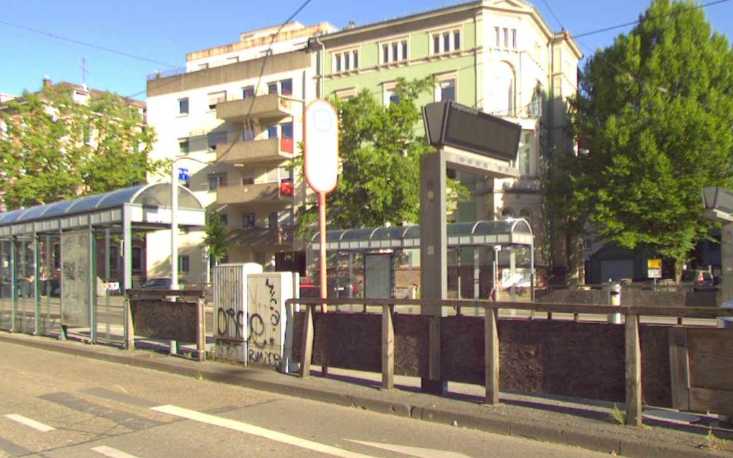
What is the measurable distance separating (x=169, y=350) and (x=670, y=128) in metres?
24.5

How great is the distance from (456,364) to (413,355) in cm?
61

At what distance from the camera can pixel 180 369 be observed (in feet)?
30.7

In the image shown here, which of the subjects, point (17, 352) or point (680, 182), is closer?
point (17, 352)

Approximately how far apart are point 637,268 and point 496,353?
153 feet

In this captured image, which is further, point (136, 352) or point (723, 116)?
point (723, 116)

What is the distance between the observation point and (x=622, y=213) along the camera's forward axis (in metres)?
33.3

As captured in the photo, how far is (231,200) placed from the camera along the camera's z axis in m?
42.5

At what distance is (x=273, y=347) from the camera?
8.80 meters

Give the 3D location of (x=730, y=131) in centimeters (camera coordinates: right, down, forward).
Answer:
(1623, -420, 2838)

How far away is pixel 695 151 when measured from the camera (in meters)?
27.7

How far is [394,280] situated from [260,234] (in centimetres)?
2013

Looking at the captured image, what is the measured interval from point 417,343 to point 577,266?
35404 millimetres

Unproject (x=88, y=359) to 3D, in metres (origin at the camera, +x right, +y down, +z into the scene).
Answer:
(-4.83, 2.22, 11.29)

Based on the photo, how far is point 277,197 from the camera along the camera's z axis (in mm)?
40625

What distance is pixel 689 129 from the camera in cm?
2776

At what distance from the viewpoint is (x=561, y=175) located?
32002 mm

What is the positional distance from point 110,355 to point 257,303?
3575 mm

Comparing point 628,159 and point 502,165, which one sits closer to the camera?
point 502,165

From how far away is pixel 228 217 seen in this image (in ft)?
146

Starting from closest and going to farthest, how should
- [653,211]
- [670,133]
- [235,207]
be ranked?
1. [670,133]
2. [653,211]
3. [235,207]

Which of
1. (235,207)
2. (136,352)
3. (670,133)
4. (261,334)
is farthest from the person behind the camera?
(235,207)

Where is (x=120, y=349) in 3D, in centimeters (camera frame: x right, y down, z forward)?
(-444, 214, 1175)
